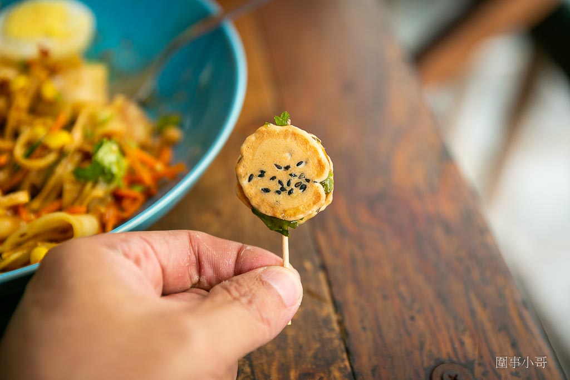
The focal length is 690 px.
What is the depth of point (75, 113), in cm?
32.7
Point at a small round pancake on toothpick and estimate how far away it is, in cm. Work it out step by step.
Position in the image: (284, 174)
Endpoints: (275, 117), (294, 227)
Size in the image = sqrt((294 - 275)^2 + (227 - 117)^2) = 112 px
Real size: about 3.7 cm
Distance from the camera = focal length * real size / size in the image = 690 * 3.7 / 112 = 22.8 cm
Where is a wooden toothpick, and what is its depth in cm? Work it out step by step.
Position in the image: (286, 255)
Endpoints: (284, 235), (288, 325)
Size in the image = sqrt((288 - 284)^2 + (325 - 235)^2) = 90 px
Real size: about 3.0 cm
Distance from the camera = focal length * real size / size in the image = 690 * 3.0 / 90 = 23.0 cm
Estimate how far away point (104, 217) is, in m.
0.281
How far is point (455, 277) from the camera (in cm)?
29.3
